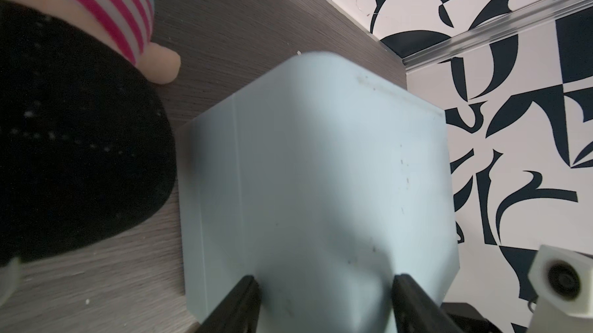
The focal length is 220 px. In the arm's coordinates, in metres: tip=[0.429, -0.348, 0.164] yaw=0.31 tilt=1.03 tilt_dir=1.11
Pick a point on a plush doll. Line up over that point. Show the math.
Plush doll: pixel (89, 152)
Spot straight below the gripper: (321, 288)
Offset right in the picture ≈ -0.075 m
Offset up in the picture ≈ 0.051 m
Picture right, in the arm's axes = (cos(yaw), sin(yaw)) = (cos(0.31), sin(0.31)) = (0.952, 0.305)
Picture up, in the arm's axes = (-sin(yaw), cos(yaw)) = (-0.305, 0.952)
Move = offset right × picture right + offset up × picture up = -0.075 × (0.952, 0.305) + 0.051 × (-0.305, 0.952) = (-0.087, 0.026) m
New position = tip + move = (0.429, -0.348) + (-0.087, 0.026) = (0.342, -0.322) m
Distance to move = √((-0.087)² + 0.026²) = 0.091 m
Lined up to begin with (within 0.02 m)? 0.091 ≥ 0.02, so no
